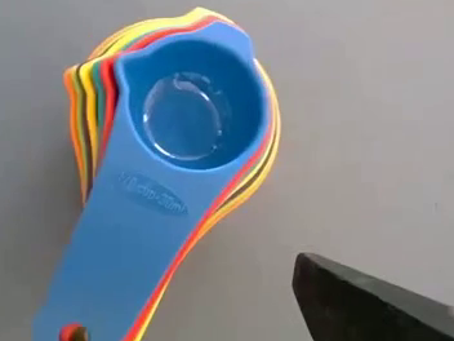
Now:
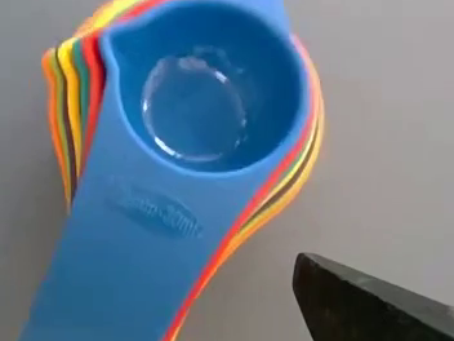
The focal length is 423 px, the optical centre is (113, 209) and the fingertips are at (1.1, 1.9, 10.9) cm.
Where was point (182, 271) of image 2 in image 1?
[170, 241]
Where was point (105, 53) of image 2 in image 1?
[118, 77]
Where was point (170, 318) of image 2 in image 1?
[160, 276]
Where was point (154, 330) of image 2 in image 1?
[147, 283]
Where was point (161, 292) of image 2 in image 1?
[153, 256]
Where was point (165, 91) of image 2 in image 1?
[162, 106]
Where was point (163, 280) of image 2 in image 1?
[155, 247]
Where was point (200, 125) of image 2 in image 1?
[188, 133]
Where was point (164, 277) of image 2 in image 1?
[156, 244]
